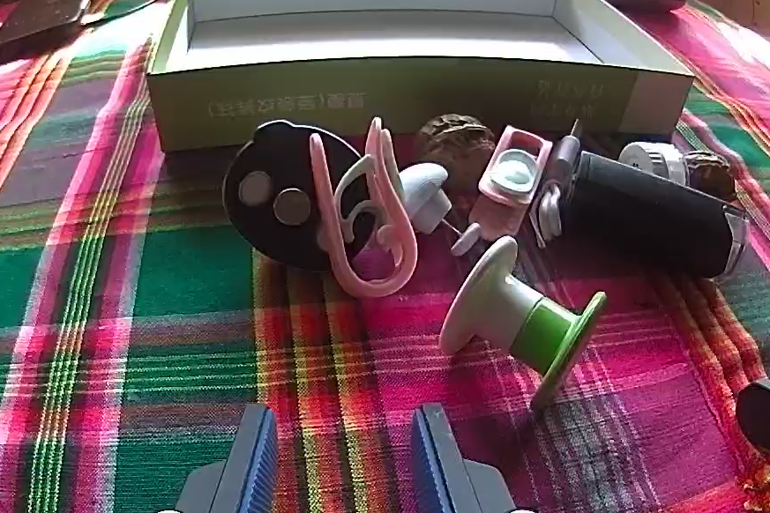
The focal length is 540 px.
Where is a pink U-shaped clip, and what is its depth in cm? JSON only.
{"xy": [393, 235], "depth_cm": 14.5}
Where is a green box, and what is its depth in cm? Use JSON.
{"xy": [467, 28], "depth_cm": 29.4}
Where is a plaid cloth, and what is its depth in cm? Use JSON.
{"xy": [26, 318], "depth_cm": 15.2}
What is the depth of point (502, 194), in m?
0.16
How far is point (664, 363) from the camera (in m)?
0.14
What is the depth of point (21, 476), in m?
0.12
